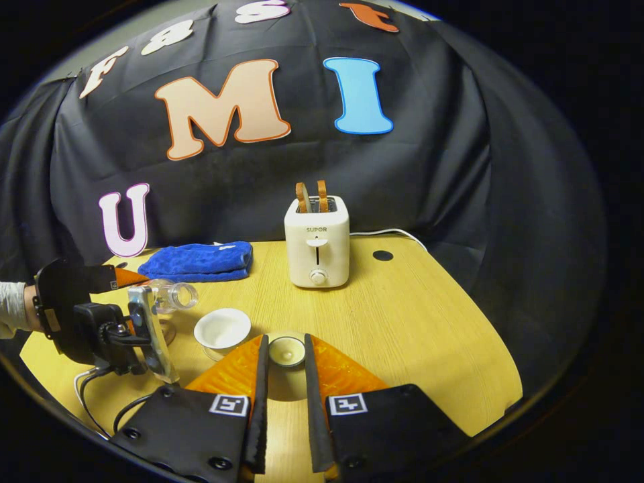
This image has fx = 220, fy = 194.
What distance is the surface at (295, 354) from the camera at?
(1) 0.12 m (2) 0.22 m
(1) 0.12 m

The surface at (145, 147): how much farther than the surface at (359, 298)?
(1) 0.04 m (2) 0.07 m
(2) 0.07 m

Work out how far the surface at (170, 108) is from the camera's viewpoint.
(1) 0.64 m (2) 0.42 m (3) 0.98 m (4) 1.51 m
(2) 0.42 m

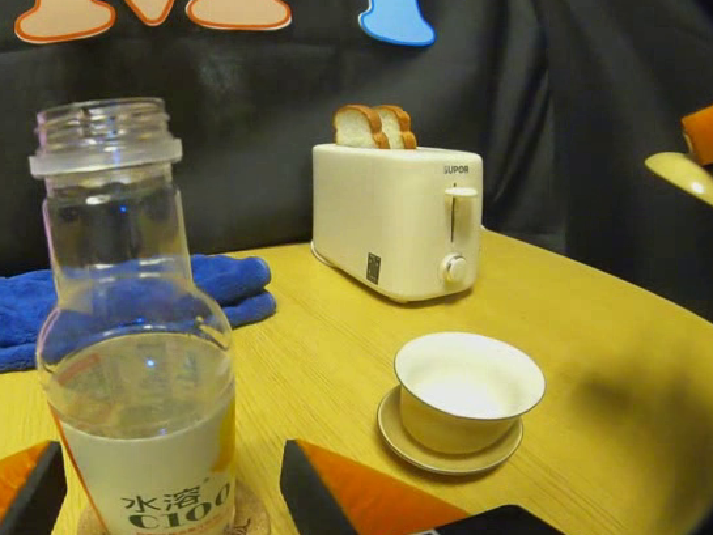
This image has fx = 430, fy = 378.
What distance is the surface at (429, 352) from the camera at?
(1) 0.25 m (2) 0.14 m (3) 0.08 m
(1) 0.25 m

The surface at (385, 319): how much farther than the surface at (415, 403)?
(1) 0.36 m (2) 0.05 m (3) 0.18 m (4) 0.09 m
(3) 0.18 m

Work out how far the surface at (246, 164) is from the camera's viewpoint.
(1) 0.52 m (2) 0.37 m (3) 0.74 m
(1) 0.52 m

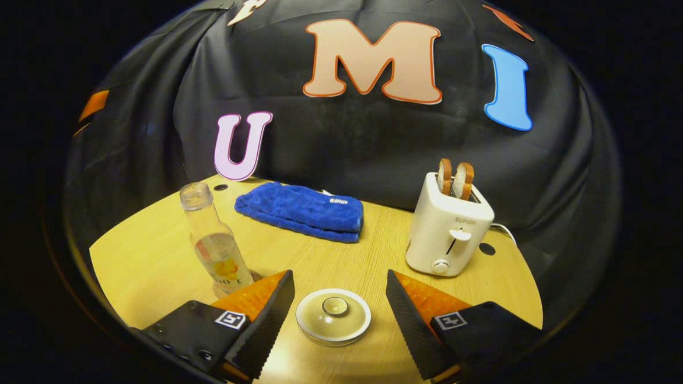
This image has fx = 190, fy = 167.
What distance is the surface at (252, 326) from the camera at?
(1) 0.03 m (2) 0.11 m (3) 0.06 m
(3) 0.06 m

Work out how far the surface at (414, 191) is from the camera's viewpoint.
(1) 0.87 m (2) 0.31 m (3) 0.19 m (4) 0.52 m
(4) 0.52 m

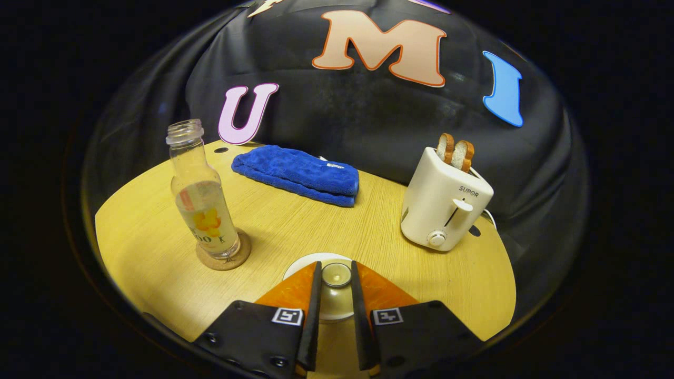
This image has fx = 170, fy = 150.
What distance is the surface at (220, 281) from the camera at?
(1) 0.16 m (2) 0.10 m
(1) 0.16 m

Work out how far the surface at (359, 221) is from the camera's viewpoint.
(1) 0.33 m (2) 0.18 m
(1) 0.33 m

